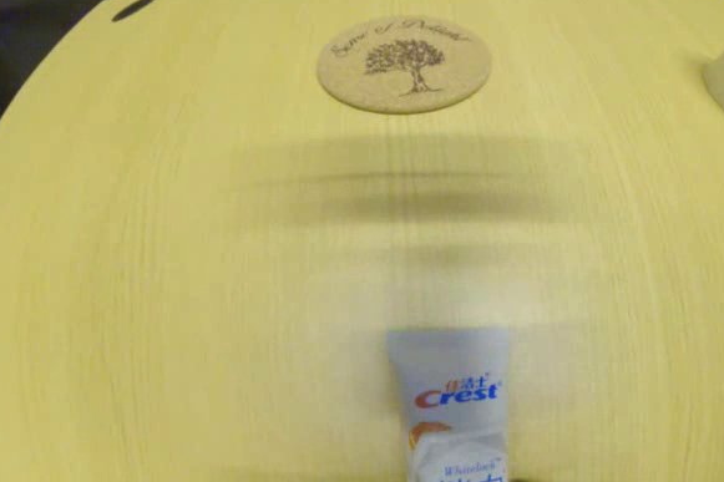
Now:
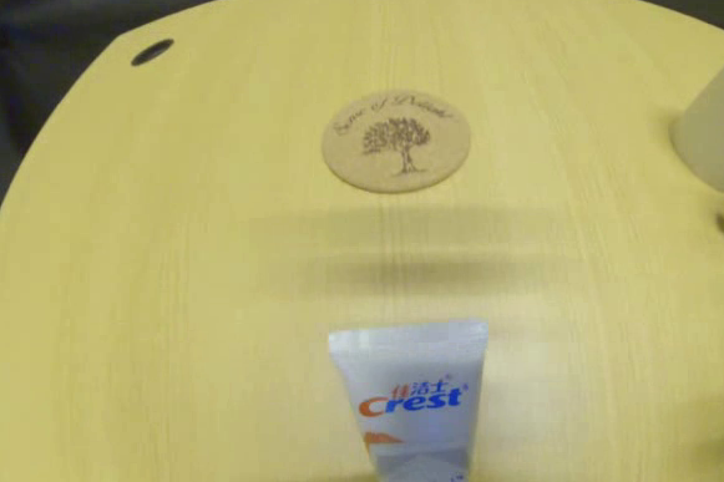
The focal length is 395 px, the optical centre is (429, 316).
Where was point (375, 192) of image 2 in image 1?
[381, 113]
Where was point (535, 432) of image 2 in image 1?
[576, 395]
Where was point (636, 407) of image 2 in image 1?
[686, 366]
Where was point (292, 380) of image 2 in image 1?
[279, 333]
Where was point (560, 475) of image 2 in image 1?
[603, 446]
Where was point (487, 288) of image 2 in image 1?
[517, 220]
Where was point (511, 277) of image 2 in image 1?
[545, 208]
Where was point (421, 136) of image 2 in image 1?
[434, 57]
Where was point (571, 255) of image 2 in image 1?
[611, 188]
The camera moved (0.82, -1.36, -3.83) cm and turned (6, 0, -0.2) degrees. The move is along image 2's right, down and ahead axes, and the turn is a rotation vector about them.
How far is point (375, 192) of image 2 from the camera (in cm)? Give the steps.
Same point in image 1: (381, 113)
Lens distortion: too large to triangulate
Depth by eye ≈ 22.7 cm
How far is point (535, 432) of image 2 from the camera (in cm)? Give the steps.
Same point in image 1: (576, 395)
Lens distortion: too large to triangulate
Depth by eye ≈ 19.2 cm
